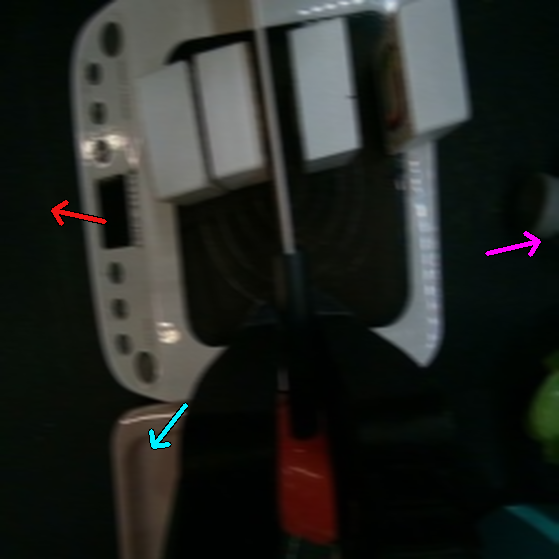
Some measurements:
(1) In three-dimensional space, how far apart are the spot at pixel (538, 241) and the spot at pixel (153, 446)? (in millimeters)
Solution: 258
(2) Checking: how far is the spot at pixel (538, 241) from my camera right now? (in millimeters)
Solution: 214
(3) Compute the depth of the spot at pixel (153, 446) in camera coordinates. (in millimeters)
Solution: 209
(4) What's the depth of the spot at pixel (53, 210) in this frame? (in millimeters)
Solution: 210
